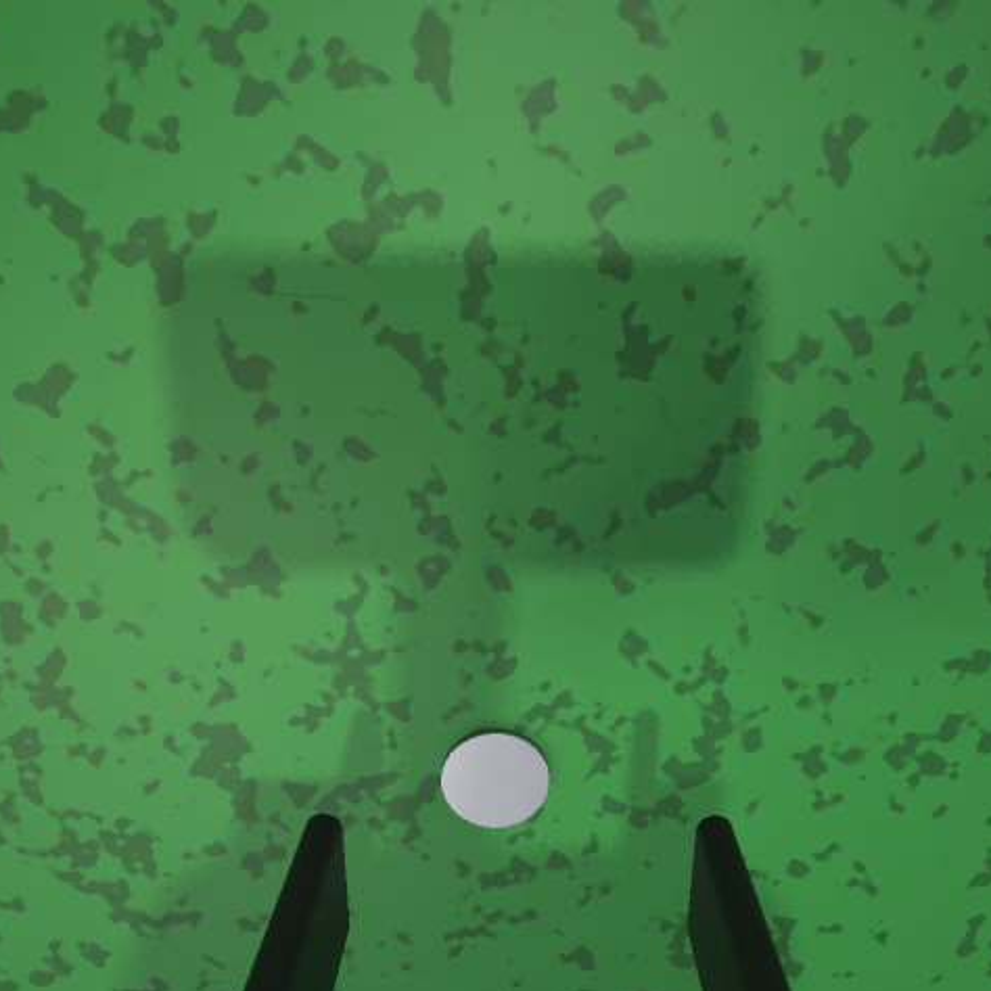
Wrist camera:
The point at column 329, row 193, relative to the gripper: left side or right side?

Left

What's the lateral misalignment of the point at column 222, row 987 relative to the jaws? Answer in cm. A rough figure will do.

Left 6 cm

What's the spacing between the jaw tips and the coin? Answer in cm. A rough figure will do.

5 cm

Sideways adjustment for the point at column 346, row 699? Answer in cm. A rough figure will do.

Left 3 cm

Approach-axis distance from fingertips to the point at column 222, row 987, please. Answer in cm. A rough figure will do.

5 cm

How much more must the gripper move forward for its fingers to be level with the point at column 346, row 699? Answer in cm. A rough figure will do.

5 cm

